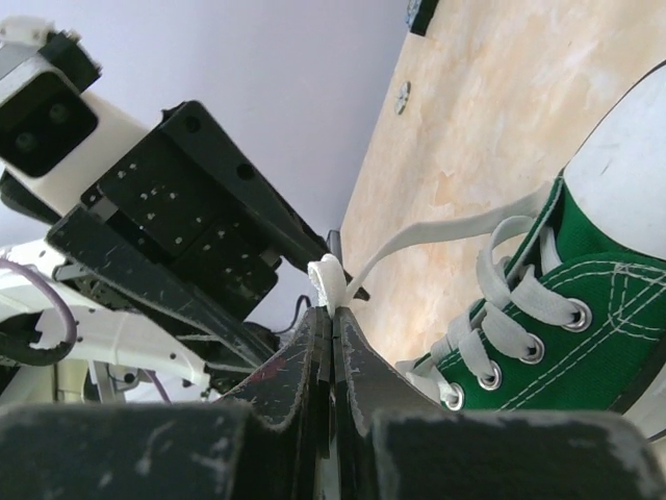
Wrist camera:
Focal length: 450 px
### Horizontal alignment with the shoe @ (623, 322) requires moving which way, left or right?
Right.

